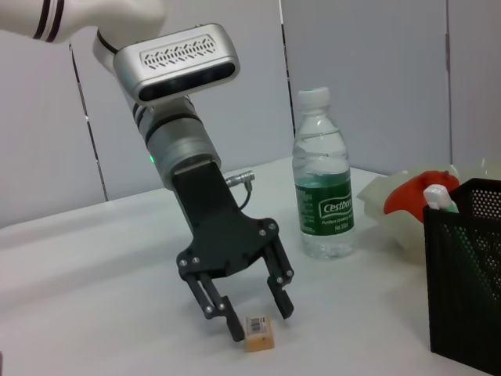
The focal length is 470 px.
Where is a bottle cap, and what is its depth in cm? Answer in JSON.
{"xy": [315, 98], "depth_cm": 47.0}
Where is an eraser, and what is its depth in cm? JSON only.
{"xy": [260, 340], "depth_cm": 36.8}
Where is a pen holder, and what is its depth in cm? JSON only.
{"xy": [463, 240], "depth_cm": 29.6}
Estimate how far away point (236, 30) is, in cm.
92.3
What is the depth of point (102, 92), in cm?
85.8
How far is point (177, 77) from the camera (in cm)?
33.9
